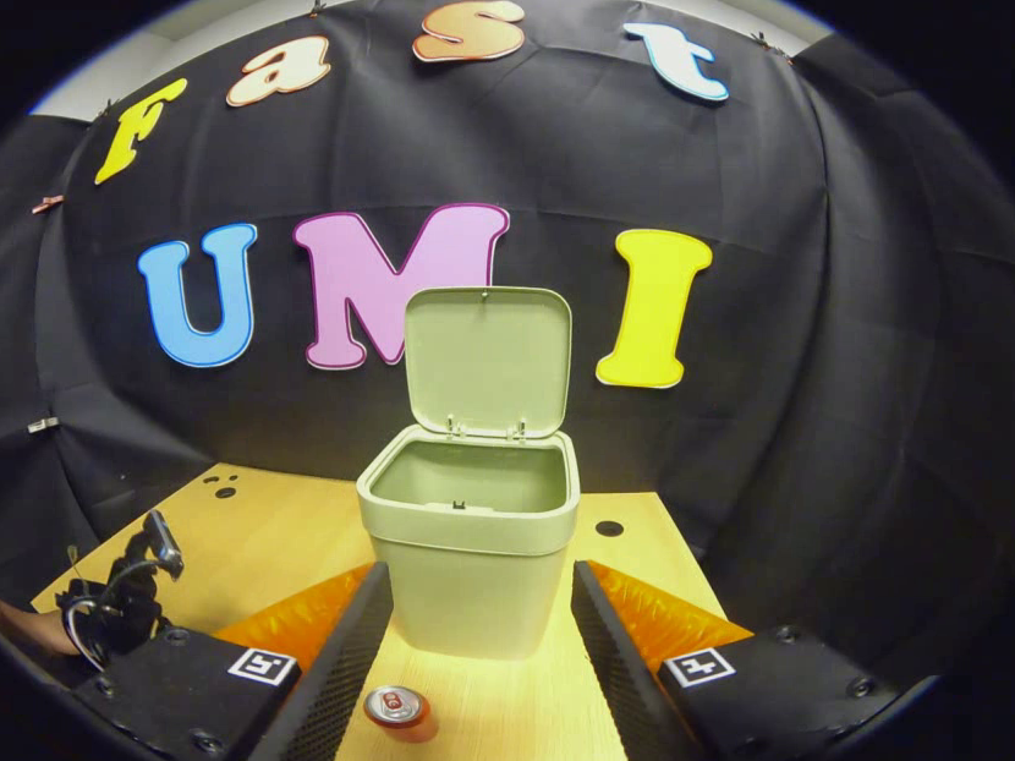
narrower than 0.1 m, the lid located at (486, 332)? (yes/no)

no

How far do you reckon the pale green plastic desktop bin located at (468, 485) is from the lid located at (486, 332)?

about 0.227 m

